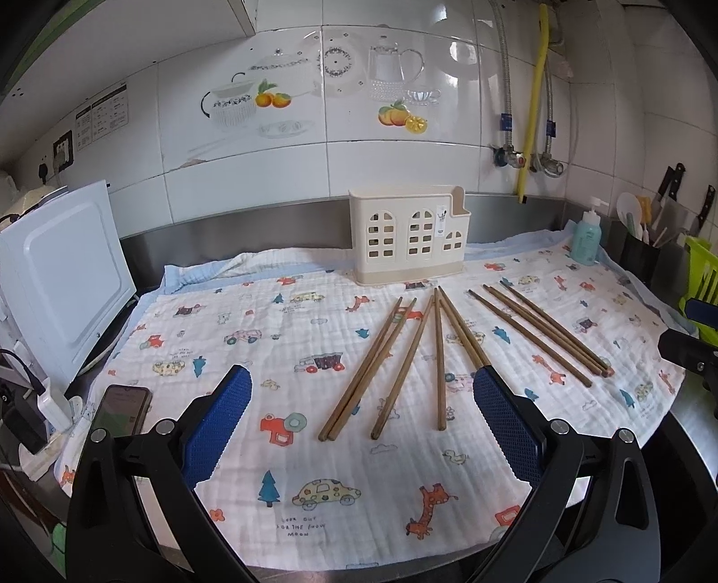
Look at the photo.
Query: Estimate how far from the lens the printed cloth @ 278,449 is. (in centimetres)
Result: Roughly 19.9 centimetres from the viewpoint.
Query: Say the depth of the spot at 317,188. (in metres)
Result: Looks like 0.494 metres.
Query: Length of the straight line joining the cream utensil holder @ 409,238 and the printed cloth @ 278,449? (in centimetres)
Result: It's about 32.7 centimetres.
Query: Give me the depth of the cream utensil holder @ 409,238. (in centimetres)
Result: 40.5 centimetres from the camera.
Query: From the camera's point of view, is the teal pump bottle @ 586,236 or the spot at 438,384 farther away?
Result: The teal pump bottle @ 586,236 is further away.
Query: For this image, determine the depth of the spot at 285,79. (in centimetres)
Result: 37.5 centimetres.
